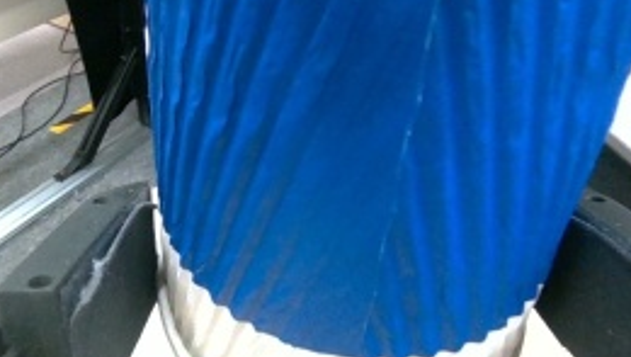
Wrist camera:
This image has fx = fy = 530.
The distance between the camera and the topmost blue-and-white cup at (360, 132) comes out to 5.5 centimeters.
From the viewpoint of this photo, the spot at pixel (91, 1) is 137.6 centimeters away.
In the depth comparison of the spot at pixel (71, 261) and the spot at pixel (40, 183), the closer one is the spot at pixel (71, 261).
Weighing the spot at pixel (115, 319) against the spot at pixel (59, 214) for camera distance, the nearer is the spot at pixel (115, 319).
